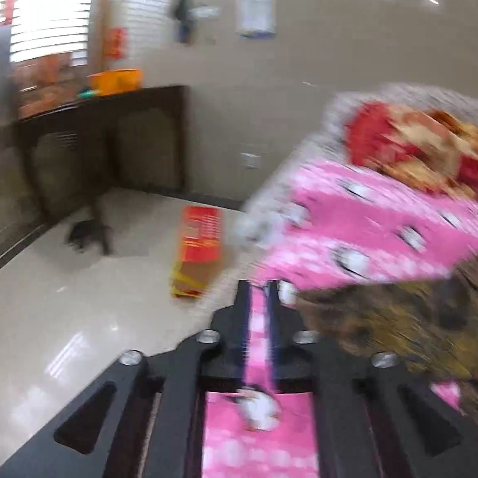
Can I get the width of the red box seen at (199, 247)? Tell me briefly.
My estimate is 19.2 cm.
Please estimate how far the sleeve cloth seen at (445, 325) lies from the red box seen at (199, 247). Tell me briefly.
Estimated: 93.5 cm.
How far away from the viewer does the red box seen at (199, 247) sit? Tell me briefly.
Close to 102.8 cm.
